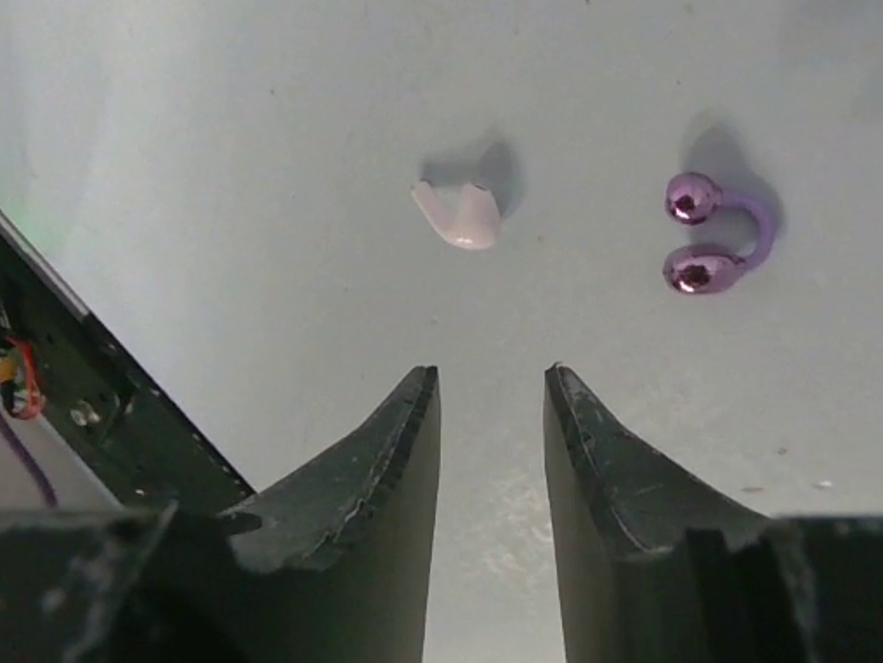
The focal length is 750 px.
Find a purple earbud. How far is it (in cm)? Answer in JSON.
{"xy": [693, 198], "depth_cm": 17.6}
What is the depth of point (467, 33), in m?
0.194
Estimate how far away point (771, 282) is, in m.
0.183
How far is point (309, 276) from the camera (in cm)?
26.7
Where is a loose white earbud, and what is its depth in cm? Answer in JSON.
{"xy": [460, 221], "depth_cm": 21.4}
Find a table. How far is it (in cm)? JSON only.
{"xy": [882, 82], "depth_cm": 15.2}
